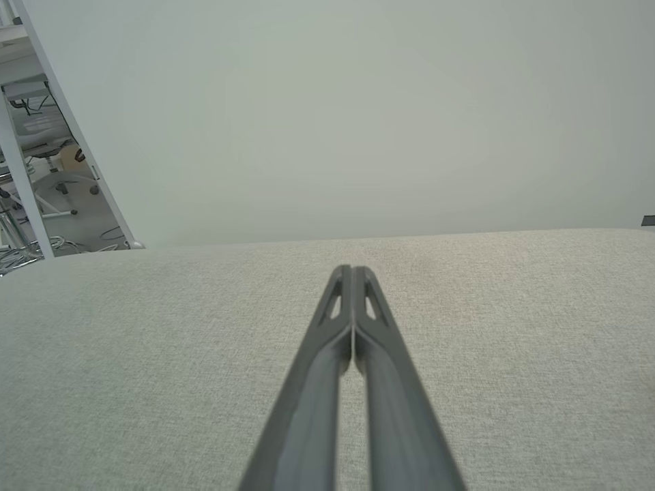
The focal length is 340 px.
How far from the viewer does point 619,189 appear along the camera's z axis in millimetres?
538

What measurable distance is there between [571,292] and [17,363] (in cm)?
56.3

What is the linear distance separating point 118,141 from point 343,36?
1.854 feet

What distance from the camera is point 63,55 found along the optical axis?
69.4 cm

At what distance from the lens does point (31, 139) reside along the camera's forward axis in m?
2.098

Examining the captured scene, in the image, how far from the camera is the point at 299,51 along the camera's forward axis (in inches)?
22.44

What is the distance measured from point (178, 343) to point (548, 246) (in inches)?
16.92

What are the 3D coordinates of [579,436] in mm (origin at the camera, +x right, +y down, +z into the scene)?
(157, 119, 197)

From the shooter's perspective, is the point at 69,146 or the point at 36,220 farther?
the point at 69,146

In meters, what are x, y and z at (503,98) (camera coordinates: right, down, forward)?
(0.283, -0.237, 0.521)

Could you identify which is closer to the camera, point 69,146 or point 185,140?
point 185,140

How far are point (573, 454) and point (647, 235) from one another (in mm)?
367

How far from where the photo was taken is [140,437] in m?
0.248

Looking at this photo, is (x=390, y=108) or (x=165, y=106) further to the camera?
(x=165, y=106)

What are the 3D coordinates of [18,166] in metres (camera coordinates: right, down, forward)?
(-1.030, -0.263, 1.111)

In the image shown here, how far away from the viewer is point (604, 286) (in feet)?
1.021

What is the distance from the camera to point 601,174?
53.4cm

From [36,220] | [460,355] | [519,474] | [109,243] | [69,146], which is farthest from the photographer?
[69,146]

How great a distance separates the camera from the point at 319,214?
0.727m

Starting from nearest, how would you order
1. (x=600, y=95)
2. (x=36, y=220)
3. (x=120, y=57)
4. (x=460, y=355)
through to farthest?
1. (x=460, y=355)
2. (x=600, y=95)
3. (x=120, y=57)
4. (x=36, y=220)

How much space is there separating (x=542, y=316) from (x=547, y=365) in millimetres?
57

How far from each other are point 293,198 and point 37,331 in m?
0.471

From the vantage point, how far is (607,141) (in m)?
0.508
